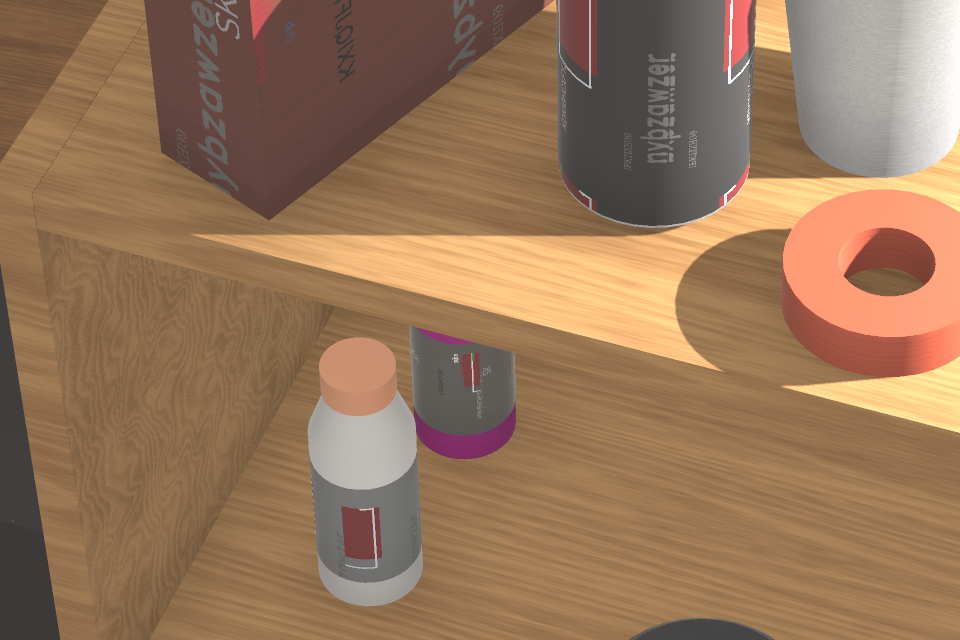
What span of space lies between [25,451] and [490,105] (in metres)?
0.749

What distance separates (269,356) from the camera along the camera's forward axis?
1.617 meters

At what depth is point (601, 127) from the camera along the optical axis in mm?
1278

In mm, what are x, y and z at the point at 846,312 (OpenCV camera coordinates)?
(119, -2, 1253)

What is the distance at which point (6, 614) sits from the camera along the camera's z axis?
1.968m

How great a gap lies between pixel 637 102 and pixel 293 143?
0.122m

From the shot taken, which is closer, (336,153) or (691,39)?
(691,39)

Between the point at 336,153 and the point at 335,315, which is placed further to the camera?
the point at 335,315

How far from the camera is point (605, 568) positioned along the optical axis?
158.1 cm

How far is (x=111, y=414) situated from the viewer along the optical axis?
1.455 m

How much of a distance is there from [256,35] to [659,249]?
157mm

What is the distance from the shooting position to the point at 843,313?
1253 mm

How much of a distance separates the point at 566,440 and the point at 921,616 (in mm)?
173

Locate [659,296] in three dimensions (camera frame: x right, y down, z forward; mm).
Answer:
(60, -8, 1287)

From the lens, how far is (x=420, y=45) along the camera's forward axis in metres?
1.335

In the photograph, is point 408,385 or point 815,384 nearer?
point 815,384

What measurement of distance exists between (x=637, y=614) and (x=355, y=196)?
0.309 metres

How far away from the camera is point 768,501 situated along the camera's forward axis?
1604 millimetres

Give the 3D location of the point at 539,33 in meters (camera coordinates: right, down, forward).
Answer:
(0.021, -0.103, 1.379)

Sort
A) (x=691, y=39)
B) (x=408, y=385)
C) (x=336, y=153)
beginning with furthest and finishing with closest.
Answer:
(x=408, y=385) > (x=336, y=153) > (x=691, y=39)

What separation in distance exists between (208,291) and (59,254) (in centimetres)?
16.5

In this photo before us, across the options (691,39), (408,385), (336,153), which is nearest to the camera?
(691,39)

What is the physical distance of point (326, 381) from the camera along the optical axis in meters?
1.492
